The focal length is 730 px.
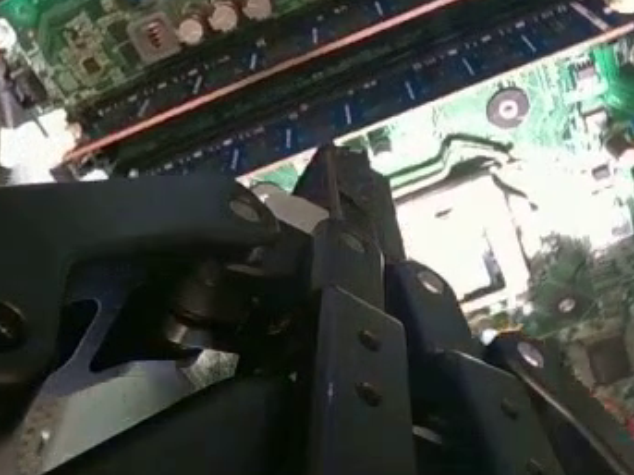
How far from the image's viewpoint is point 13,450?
0.071 meters

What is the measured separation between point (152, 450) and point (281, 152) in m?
0.117

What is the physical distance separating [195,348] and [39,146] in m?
0.128

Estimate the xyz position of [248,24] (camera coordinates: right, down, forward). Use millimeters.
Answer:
(-17, -53, 182)

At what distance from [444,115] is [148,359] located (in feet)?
0.424

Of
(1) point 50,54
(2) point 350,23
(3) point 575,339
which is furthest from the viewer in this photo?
(3) point 575,339

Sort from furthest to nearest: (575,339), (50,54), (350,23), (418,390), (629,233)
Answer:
(575,339) > (629,233) > (50,54) > (350,23) > (418,390)

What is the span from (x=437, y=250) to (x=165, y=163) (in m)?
0.086

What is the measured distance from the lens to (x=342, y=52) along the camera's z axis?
7.43 inches

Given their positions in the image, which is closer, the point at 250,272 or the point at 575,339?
the point at 250,272

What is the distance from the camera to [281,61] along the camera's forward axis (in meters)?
0.167

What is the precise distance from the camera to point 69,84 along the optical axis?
0.200 m

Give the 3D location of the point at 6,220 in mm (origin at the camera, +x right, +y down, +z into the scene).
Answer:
(-35, -2, 81)

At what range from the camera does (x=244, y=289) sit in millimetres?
107

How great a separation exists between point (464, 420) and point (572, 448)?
0.083ft

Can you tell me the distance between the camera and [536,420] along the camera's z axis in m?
0.091

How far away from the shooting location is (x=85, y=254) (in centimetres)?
8.4

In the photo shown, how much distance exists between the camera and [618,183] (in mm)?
220

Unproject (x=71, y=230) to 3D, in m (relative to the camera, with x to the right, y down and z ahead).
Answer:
(-0.029, -0.001, 0.086)

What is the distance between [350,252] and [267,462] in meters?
0.045

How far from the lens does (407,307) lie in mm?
113

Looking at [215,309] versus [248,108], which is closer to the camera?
[215,309]

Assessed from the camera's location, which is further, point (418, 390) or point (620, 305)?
point (620, 305)
